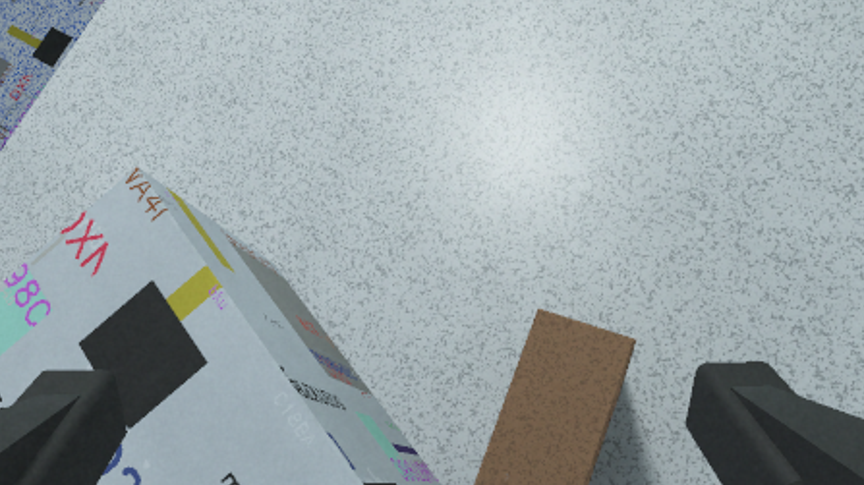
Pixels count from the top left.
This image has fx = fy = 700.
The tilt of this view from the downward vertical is 23 deg.
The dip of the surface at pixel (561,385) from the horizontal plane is 0 deg.
